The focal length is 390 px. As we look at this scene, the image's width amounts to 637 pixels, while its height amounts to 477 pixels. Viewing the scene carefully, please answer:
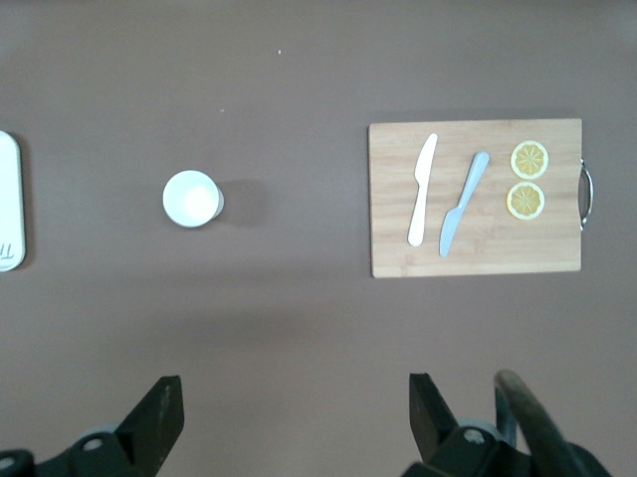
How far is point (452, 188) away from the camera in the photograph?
597mm

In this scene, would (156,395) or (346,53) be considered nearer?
(156,395)

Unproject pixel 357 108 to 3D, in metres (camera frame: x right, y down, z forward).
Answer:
(0.057, -0.204, 0.598)

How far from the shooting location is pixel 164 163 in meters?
0.602

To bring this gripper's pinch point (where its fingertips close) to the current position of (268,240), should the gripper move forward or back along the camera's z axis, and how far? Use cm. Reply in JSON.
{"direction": "forward", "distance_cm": 44.4}

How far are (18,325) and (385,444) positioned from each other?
62.4 centimetres

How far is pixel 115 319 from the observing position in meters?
0.613

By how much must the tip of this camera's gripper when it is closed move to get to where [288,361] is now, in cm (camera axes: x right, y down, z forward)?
(-4.2, 13.5, 45.4)

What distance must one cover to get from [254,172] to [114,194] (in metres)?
0.223

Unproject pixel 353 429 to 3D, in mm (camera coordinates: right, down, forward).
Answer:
(53, 310, 624)

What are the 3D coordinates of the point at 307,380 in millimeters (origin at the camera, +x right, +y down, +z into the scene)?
(-22, 226, 619)

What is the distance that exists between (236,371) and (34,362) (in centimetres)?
32.6

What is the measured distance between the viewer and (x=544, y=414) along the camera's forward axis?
0.101 m

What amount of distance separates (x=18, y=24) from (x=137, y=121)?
23.1cm

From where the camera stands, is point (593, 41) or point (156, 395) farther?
point (593, 41)

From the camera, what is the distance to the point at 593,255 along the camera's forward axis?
0.610 meters

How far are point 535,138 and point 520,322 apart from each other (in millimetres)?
292

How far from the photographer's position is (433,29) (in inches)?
23.29

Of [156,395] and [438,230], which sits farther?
[438,230]

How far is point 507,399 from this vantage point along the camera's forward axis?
112 millimetres

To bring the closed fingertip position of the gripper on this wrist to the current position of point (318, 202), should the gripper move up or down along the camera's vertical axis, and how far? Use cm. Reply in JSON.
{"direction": "up", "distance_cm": 11.9}

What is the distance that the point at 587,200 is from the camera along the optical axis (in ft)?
1.982

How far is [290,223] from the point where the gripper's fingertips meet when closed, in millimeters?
453

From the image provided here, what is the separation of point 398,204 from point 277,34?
1.061 ft

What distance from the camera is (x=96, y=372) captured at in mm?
617
